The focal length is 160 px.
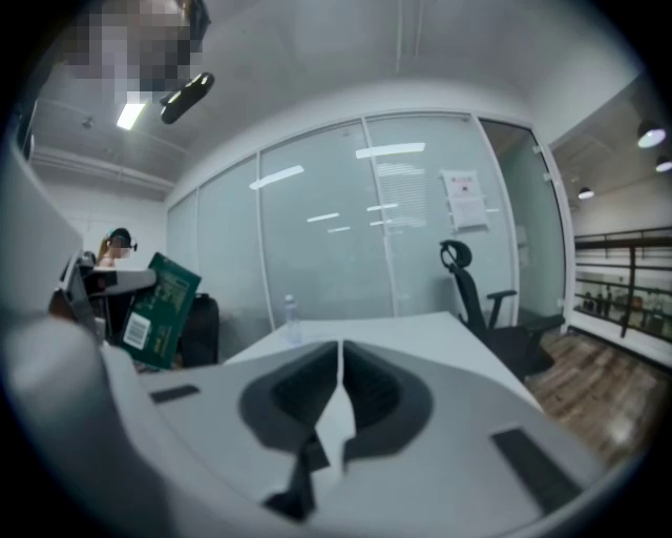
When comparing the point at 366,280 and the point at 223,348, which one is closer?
the point at 366,280

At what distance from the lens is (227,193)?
1470 millimetres

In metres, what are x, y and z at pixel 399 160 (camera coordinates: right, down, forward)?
(0.473, -0.838, 1.078)

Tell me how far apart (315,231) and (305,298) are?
562 mm

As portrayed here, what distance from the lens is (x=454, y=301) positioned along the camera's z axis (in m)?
1.026

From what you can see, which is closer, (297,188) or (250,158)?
(297,188)

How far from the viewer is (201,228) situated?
1588 millimetres

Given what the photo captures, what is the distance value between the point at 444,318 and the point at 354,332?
1.546 feet

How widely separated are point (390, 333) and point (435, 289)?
0.621 metres

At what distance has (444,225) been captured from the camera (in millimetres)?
1029

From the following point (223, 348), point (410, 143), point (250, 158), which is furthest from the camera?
point (223, 348)

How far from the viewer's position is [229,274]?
1.478 m

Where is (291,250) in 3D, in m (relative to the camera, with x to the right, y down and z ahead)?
(-0.413, -0.125, 1.297)

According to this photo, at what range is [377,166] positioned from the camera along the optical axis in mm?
1118

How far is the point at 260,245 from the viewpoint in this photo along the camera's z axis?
136.0 cm

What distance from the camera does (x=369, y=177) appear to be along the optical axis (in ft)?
3.718

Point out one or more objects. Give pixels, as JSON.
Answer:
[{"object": "small clear bottle", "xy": [291, 315]}, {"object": "tissue pack", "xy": [158, 309]}]

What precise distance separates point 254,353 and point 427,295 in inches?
45.24
